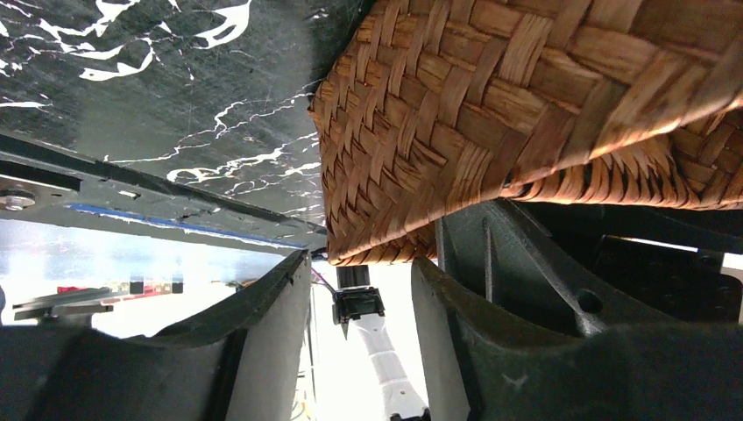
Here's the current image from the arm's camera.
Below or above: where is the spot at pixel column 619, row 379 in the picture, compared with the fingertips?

Below.

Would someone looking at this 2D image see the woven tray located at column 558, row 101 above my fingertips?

Yes.

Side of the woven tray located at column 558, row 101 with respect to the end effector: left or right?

Right.

